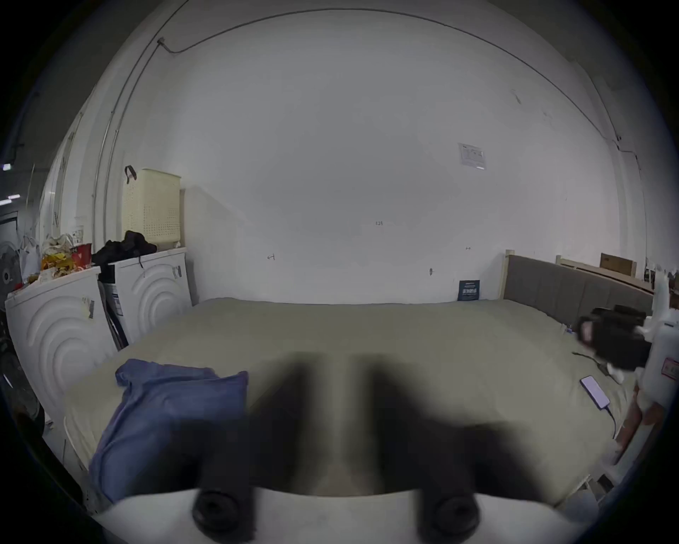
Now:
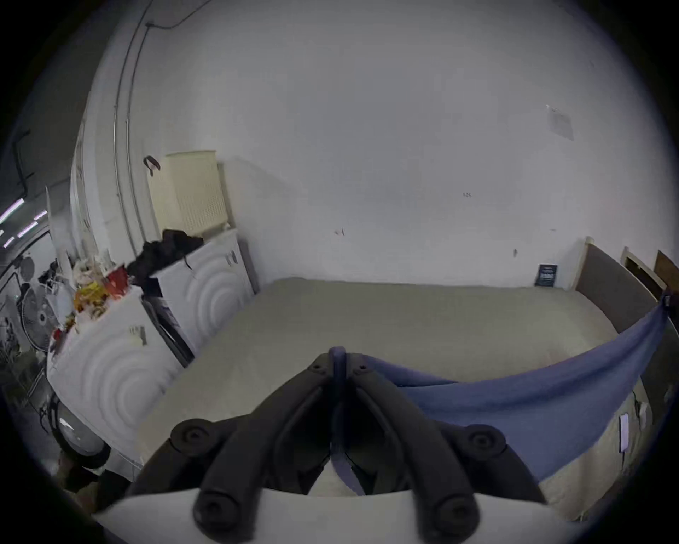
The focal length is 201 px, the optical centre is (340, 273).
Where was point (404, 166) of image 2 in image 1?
[326, 202]
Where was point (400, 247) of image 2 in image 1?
[322, 270]
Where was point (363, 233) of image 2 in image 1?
[291, 258]
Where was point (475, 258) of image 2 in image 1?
[391, 278]
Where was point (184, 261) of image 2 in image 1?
[138, 260]
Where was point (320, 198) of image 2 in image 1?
[258, 227]
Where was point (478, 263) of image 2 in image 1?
[395, 282]
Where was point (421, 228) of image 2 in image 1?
[339, 253]
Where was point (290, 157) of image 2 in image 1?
[238, 190]
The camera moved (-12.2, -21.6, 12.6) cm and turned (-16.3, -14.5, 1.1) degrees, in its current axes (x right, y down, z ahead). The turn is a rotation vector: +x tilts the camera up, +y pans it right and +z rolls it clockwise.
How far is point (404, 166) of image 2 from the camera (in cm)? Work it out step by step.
Same point in image 1: (326, 202)
Lens distortion: too large to triangulate
Depth by eye ≈ 81.4 cm
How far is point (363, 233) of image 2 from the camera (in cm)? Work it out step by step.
Same point in image 1: (291, 258)
Lens distortion: small
Corrected for the turn = (291, 258) rotated by (16.3, 14.5, -1.1) degrees = (341, 199)
Disparity in y = 199 - 233 = -34 px
Pixels from centre = 199 - 273 = -74 px
Depth = (focal length · move down - pixels from centre · move ahead) / disparity = (201 · (-21.6) - (-74) · 12.6) / (-34) = (-4341.6 - (-932.4)) / (-34) = -3409.2 / (-34) = 100.3 cm
